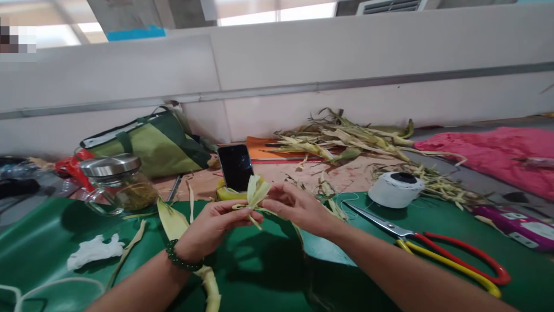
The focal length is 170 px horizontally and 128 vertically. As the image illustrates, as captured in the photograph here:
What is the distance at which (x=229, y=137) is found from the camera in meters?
0.72

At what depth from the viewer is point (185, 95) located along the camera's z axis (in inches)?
21.01

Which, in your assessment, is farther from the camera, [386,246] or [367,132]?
[367,132]

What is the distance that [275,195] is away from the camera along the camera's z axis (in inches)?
11.93

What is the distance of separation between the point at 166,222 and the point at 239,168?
0.22 m

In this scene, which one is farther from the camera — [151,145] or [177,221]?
[151,145]

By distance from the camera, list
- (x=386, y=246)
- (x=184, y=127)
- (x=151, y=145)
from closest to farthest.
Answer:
1. (x=386, y=246)
2. (x=151, y=145)
3. (x=184, y=127)

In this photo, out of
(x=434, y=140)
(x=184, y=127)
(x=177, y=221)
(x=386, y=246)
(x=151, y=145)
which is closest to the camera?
(x=386, y=246)

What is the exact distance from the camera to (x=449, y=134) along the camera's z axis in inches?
26.76

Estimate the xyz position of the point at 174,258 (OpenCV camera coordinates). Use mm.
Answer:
(-128, 171, 194)

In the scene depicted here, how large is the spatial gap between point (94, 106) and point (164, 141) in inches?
14.69

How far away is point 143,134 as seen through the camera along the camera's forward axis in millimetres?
391

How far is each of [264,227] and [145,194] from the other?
313 mm

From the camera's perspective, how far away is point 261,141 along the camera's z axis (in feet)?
2.40

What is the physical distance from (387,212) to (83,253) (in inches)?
24.29

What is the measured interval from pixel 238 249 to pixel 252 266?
4.3 centimetres

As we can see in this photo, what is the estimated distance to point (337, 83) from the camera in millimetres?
650

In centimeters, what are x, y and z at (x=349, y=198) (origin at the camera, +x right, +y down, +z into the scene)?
(16.6, 13.5, 45.6)

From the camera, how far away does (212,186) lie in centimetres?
46.2

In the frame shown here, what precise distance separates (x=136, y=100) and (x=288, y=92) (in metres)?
0.52

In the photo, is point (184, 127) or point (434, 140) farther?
point (434, 140)

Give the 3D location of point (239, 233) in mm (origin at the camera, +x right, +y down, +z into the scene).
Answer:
(-75, 209, 340)

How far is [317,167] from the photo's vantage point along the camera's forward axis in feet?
1.86
